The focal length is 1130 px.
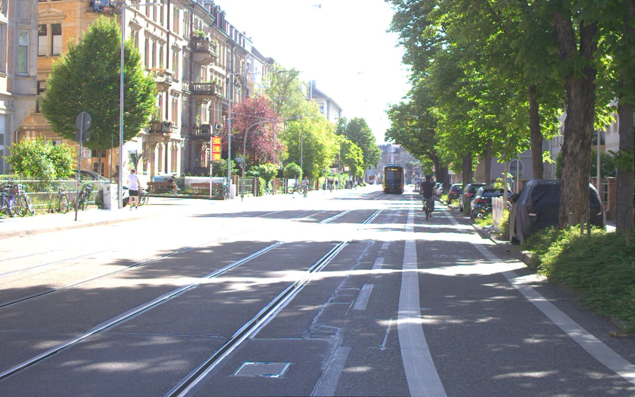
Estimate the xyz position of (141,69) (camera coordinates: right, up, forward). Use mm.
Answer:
(-8784, 6230, 57079)

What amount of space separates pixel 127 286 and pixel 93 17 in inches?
2336

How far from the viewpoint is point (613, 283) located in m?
14.1

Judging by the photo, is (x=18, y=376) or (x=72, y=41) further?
(x=72, y=41)

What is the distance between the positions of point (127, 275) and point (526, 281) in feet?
19.3

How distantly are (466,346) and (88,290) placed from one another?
5.75 meters

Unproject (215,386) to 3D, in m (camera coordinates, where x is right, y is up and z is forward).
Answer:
(-0.71, -1.35, 8.02)

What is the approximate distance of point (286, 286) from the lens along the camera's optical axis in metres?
15.3

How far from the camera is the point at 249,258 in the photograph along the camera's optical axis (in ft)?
64.7

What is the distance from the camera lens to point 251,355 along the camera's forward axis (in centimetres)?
941

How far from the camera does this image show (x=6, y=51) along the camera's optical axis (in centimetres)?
5037

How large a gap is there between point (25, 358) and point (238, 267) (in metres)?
9.02

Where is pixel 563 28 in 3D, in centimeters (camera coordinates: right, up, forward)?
(483, 322, 2208)

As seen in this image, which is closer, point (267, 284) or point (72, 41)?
point (267, 284)

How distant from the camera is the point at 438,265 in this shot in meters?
19.2

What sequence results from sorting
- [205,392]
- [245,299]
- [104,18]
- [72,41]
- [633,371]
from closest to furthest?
[205,392], [633,371], [245,299], [104,18], [72,41]

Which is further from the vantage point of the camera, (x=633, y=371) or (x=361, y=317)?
(x=361, y=317)

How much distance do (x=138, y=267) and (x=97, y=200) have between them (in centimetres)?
2690

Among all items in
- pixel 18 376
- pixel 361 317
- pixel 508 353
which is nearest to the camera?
pixel 18 376

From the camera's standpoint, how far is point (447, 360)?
30.7ft

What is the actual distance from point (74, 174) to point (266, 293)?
93.4 feet

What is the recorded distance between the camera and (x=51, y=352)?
366 inches

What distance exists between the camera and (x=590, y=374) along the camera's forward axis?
29.0ft
